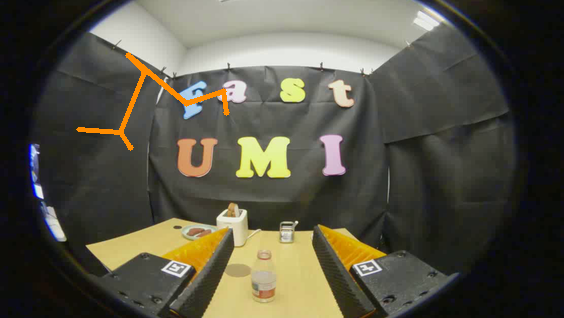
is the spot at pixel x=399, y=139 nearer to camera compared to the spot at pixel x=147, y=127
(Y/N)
Y
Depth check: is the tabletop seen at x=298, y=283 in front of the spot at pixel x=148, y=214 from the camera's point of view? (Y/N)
Y
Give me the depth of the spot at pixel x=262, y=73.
121.7 centimetres
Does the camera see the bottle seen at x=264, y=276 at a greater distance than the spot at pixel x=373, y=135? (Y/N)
N
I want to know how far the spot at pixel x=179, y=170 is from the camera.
105.2 centimetres
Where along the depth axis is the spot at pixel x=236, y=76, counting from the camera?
123.0 centimetres
